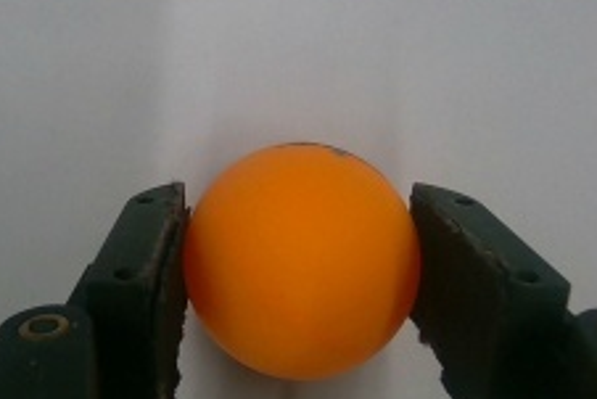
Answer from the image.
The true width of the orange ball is 34 mm.
